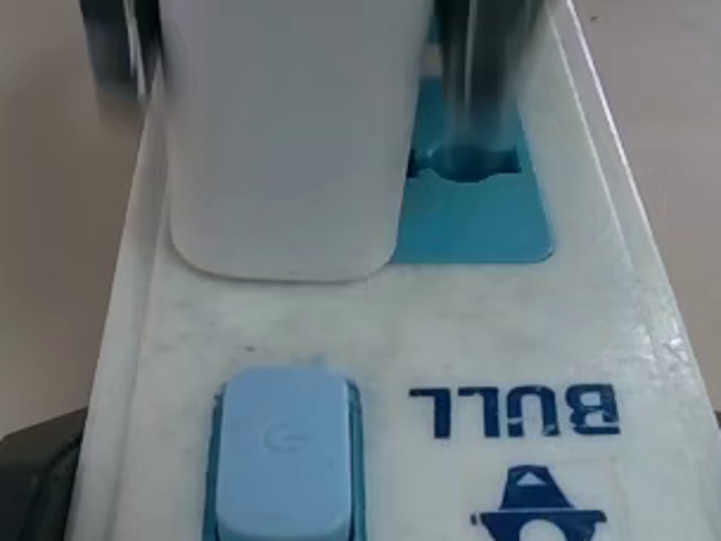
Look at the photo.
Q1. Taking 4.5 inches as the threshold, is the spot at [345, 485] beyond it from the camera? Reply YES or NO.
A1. NO

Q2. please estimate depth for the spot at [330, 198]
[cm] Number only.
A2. 9.3

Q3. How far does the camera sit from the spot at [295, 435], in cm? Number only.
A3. 7.9

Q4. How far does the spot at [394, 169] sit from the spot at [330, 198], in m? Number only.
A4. 0.007

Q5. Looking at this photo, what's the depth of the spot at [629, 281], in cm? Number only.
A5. 10.0

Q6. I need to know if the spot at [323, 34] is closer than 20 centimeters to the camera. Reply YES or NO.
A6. YES

